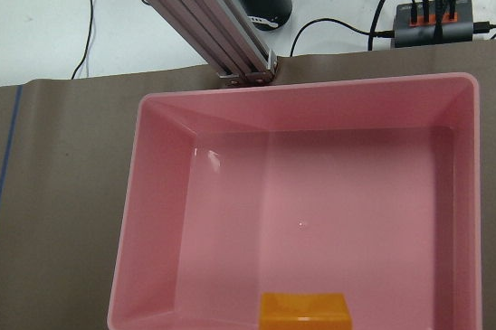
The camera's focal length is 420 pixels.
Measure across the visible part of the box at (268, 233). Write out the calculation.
Physical size ≈ 32.2 cm
Edge pixels: (121, 233), (480, 233)
Size in pixels = 480 − 121 = 359 px
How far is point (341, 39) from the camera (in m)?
0.605
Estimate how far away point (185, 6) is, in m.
0.372
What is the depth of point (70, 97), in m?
0.617
